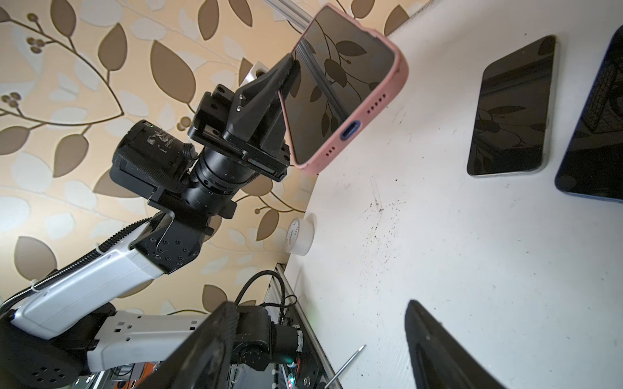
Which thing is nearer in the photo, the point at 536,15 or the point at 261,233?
the point at 536,15

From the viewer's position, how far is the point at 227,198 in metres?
0.267

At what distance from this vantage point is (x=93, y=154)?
549 mm

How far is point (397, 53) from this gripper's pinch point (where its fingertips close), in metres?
0.111

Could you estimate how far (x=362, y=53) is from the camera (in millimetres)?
113

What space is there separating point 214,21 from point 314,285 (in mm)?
732

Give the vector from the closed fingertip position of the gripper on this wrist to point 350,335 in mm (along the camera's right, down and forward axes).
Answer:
(51, 171, 260)

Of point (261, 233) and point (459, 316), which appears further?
point (261, 233)

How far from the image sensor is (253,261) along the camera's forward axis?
28.65 inches

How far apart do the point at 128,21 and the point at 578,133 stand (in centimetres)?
87.4

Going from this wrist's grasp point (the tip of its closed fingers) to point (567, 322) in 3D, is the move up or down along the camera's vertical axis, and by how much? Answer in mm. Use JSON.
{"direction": "down", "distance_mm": 44}

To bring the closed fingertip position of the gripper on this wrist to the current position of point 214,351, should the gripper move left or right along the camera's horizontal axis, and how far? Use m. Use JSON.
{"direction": "left", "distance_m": 0.037}

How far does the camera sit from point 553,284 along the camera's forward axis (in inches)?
7.00

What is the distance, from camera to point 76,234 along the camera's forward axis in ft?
1.803

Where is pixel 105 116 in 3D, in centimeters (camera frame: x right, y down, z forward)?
(-54.1, -17.4, 55.1)

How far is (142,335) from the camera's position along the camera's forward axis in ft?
1.108

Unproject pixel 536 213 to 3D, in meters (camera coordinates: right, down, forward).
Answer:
(0.201, 0.021, 0.202)

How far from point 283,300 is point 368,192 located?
345 mm

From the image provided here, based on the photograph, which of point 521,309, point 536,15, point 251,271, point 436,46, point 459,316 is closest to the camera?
point 521,309

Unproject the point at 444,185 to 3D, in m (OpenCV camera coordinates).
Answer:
(0.168, -0.005, 0.294)

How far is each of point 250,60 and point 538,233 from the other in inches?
29.53

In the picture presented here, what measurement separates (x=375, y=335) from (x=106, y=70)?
0.809 metres

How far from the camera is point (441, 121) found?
338 mm

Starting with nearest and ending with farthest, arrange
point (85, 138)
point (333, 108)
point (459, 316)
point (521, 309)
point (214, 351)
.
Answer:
point (214, 351) < point (333, 108) < point (521, 309) < point (459, 316) < point (85, 138)

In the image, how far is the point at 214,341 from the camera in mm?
77

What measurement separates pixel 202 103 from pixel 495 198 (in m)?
0.315
